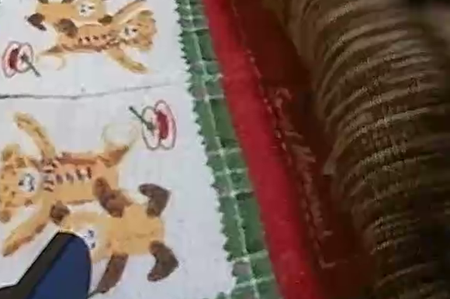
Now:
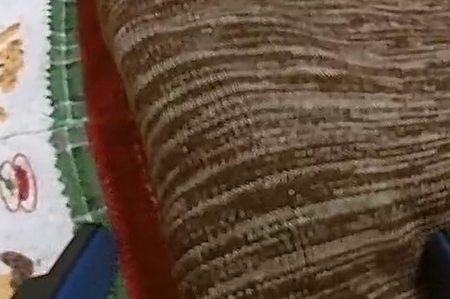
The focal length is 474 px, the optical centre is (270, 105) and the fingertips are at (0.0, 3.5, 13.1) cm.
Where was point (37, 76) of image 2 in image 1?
[171, 39]
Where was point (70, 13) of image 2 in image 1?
out of view
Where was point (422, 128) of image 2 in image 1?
out of view
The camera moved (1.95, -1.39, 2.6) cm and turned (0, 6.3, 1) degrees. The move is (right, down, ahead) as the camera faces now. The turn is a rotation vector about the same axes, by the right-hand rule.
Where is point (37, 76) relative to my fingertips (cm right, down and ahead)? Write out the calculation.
Same point in image 1: (171, 39)
Lens distortion: too large to triangulate
Estimated depth ≈ 14.3 cm
Right of the camera ≈ -7.7 cm
Down from the camera ≈ -1.0 cm
From the fingertips = (right, down, depth) − fingertips = (-7.7, -1.0, 14.3) − (0.0, 3.5, 13.1) = (-7.7, -4.5, 1.2) cm
Is that point where the fingertips would close? no
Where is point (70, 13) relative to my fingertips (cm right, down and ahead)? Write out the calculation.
Same point in image 1: out of view, so can't triangulate
Estimated depth ≈ 16.7 cm
Right of the camera ≈ -7.6 cm
Down from the camera ≈ -3.5 cm
From the fingertips = (right, down, depth) − fingertips = (-7.6, -3.5, 16.7) − (0.0, 3.5, 13.1) = (-7.6, -7.0, 3.6) cm
Is that point where the fingertips would close? no
